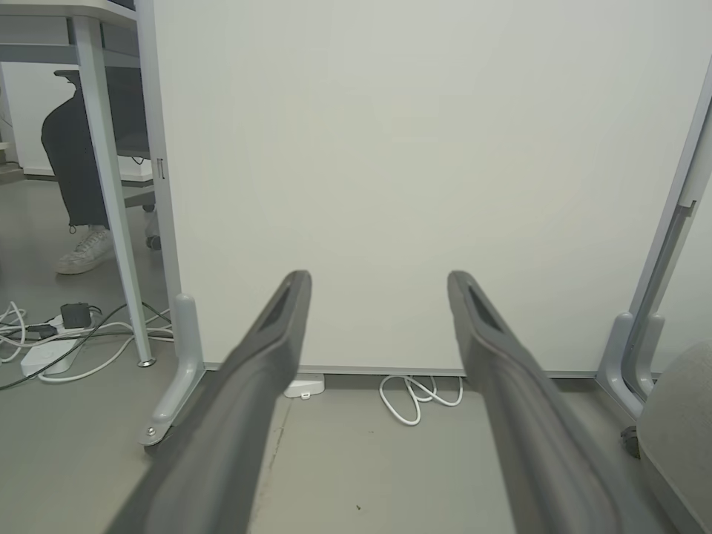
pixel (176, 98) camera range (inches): 24.7
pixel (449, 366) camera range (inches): 32.2
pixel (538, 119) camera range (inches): 23.9
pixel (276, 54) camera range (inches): 23.3
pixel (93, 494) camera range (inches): 24.9
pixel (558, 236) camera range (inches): 27.1
